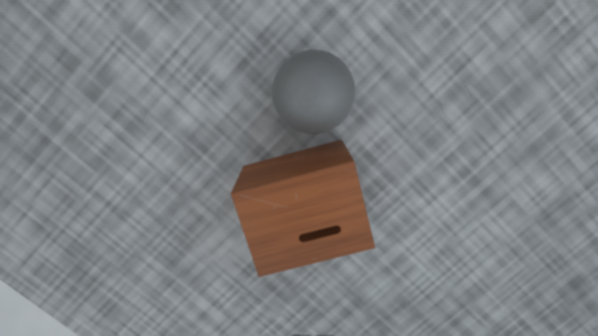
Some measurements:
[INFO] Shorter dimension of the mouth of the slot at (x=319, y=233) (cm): 0.5
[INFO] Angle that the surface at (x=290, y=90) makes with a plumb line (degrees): 55
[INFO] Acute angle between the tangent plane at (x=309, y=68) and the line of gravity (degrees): 53
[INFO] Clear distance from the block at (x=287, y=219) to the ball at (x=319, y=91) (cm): 1.1
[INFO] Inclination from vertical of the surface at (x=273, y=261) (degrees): 90
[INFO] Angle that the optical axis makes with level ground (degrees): 75
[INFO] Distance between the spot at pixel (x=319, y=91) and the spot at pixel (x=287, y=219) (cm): 6.2
